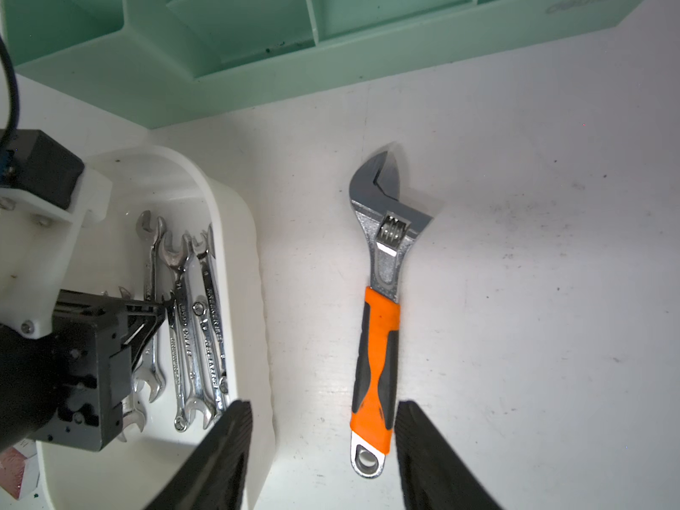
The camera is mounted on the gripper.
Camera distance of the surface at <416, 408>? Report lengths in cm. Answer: Around 9.0 cm.
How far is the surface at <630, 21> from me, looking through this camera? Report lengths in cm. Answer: 16.7 cm from the camera.
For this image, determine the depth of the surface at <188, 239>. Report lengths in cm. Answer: About 21.7 cm.
